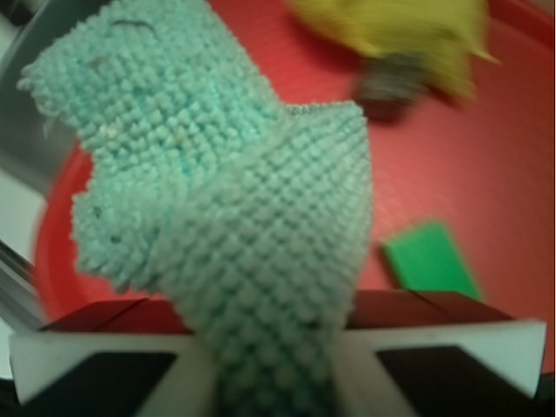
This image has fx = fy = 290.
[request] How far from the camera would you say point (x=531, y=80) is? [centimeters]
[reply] Roughly 20 cm.
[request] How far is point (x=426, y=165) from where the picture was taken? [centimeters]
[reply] Roughly 20 cm.
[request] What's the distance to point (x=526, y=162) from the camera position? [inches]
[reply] Roughly 7 in.
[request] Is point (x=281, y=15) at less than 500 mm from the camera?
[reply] Yes.
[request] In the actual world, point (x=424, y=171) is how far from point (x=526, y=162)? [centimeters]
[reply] Roughly 8 cm.
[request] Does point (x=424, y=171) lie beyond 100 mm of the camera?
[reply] Yes.
